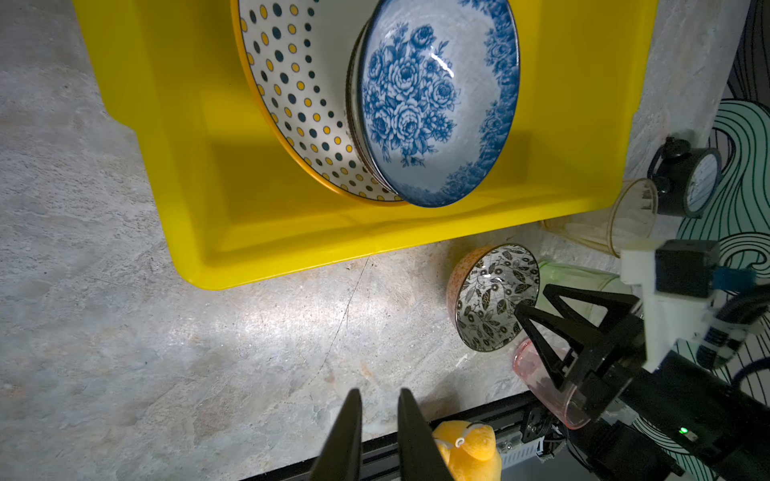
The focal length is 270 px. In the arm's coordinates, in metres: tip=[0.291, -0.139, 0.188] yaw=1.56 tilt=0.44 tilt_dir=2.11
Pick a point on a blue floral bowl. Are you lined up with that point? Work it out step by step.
Blue floral bowl: pixel (434, 61)
Spot straight below the gripper: (305, 259)
Gap right in the image ≈ 0.083 m
Gap up in the image ≈ 0.143 m
Image right, in the arm's axes = (cos(yaw), sin(yaw)) = (cos(1.56), sin(1.56)) = (0.011, 1.000)
Image up, in the arm's axes = (-sin(yaw), cos(yaw)) = (-1.000, 0.011)
Move = gap right · image right + gap up · image up = 0.083 · (0.011, 1.000) + 0.143 · (-1.000, 0.011) = (-0.142, 0.085) m
Goal = tip + move = (0.291, -0.139) + (-0.142, 0.085) = (0.149, -0.054) m
Length of the move = √((-0.142)² + 0.085²) = 0.165 m
Lined up (within 0.02 m)? 0.165 ≥ 0.02, so no
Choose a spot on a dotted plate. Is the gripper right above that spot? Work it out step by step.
Dotted plate: pixel (298, 35)
Spot straight below the gripper: (305, 259)
Gap right in the image ≈ -0.001 m
Gap up in the image ≈ 0.158 m
Image right, in the arm's axes = (cos(yaw), sin(yaw)) = (cos(1.56), sin(1.56)) = (0.011, 1.000)
Image up, in the arm's axes = (-sin(yaw), cos(yaw)) = (-1.000, 0.011)
Move = gap right · image right + gap up · image up = -0.001 · (0.011, 1.000) + 0.158 · (-1.000, 0.011) = (-0.158, 0.001) m
Goal = tip + move = (0.291, -0.139) + (-0.158, 0.001) = (0.133, -0.138) m
Length of the move = √((-0.158)² + 0.001²) = 0.158 m
Lined up (within 0.02 m)? 0.158 ≥ 0.02, so no
